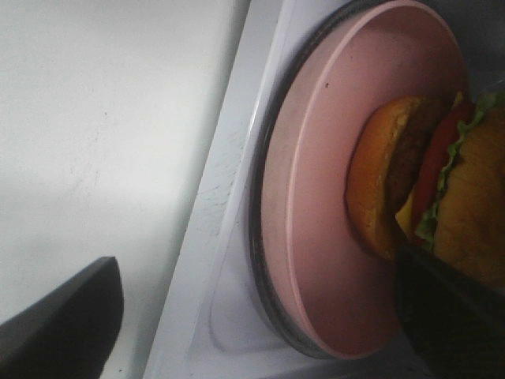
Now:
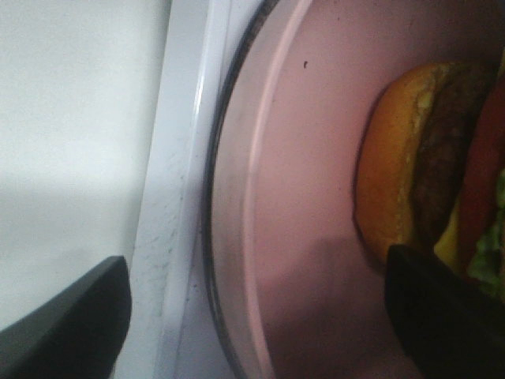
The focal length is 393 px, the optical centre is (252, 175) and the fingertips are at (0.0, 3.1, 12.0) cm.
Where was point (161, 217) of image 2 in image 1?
[222, 173]
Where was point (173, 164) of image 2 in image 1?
[235, 139]
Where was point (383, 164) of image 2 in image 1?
[370, 159]
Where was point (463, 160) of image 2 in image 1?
[421, 161]
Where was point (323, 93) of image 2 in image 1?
[335, 105]
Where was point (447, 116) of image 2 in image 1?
[414, 132]
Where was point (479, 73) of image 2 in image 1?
[438, 106]
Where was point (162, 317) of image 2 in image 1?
[219, 235]
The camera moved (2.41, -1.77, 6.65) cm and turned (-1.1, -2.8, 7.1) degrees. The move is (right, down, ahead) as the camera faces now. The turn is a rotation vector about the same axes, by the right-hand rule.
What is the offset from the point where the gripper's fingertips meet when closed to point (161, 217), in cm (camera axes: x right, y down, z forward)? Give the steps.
In image 1: (222, 173)
Lens distortion: small
Corrected for the turn = (222, 173) rotated by (1.1, 2.8, -7.1) degrees = (241, 168)
Disparity in x = 241 - 161 = 80 px
Pixels from centre = 241 - 252 = -11 px
Depth = (focal length × move right - pixels from centre × move ahead) / disparity = (393 × 2.41 - (-11) × 6.65) / 80 = (947.13 - (-73.15)) / 80 = 1020.28 / 80 = 12.8 cm
Right of the camera = (x - centre x) × depth / focal length = (161 - 252) × 12.8 / 393 = -3.0 cm
Down from the camera = (y - centre y) × depth / focal length = (217 - 175) × 12.8 / 393 = 1.4 cm
Offset = (right, down, depth) - fingertips = (-3.0, 1.4, 12.8) - (0.0, 3.1, 12.0) = (-3.0, -1.7, 0.8) cm
Between the fingers? maybe
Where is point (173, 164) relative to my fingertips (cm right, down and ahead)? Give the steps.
In image 1: (235, 139)
Lens distortion: small
Corrected for the turn = (235, 139) rotated by (1.1, 2.8, -7.1) degrees = (249, 133)
Disparity in x = 249 - 173 = 76 px
Pixels from centre = 249 - 252 = -3 px
Depth = (focal length × move right - pixels from centre × move ahead) / disparity = (393 × 2.41 - (-3) × 6.65) / 76 = (947.13 - (-19.95)) / 76 = 967.08 / 76 = 12.7 cm
Right of the camera = (x - centre x) × depth / focal length = (173 - 252) × 12.7 / 393 = -2.6 cm
Down from the camera = (y - centre y) × depth / focal length = (164 - 175) × 12.7 / 393 = -0.4 cm
Offset = (right, down, depth) - fingertips = (-2.6, -0.4, 12.7) - (0.0, 3.1, 12.0) = (-2.6, -3.5, 0.7) cm
Between the fingers? no
